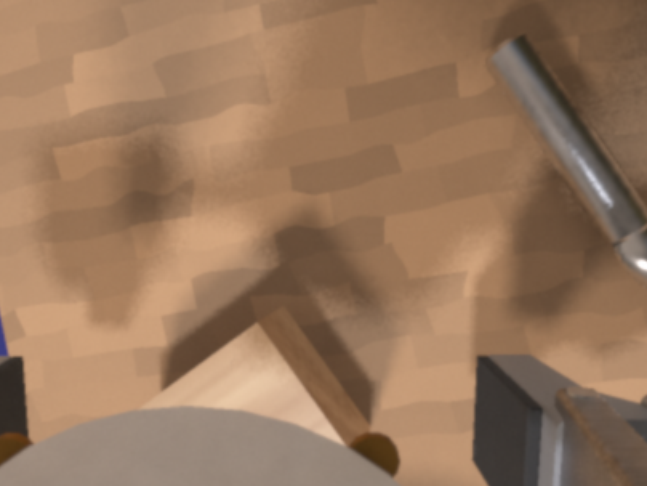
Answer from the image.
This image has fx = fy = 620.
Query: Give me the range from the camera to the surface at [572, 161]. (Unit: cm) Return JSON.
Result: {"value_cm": 14.2}
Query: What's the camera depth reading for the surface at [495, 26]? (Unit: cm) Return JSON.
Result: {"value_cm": 15.3}
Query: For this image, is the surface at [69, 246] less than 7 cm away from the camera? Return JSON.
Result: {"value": false}
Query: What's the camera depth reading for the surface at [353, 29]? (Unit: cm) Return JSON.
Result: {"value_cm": 15.8}
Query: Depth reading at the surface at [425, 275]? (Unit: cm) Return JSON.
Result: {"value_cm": 15.8}
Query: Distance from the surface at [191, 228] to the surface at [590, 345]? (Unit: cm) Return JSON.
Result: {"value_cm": 10.7}
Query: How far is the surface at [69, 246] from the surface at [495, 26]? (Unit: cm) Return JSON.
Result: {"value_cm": 12.7}
